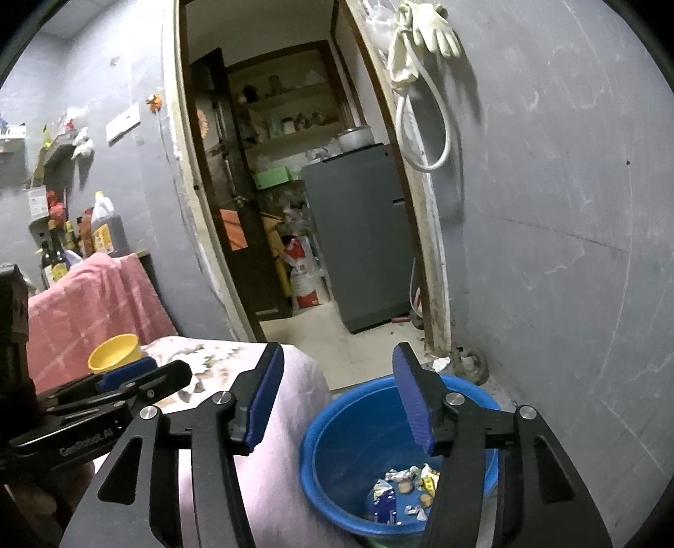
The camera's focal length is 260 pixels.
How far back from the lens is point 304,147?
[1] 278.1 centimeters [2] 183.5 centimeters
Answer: [2]
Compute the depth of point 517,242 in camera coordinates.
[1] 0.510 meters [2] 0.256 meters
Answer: [1]
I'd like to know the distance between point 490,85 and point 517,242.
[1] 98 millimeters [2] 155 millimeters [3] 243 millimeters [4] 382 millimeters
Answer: [4]
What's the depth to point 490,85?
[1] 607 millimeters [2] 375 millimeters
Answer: [2]
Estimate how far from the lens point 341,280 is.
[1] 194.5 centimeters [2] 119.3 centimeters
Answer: [2]
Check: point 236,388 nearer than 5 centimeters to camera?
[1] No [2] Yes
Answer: [1]
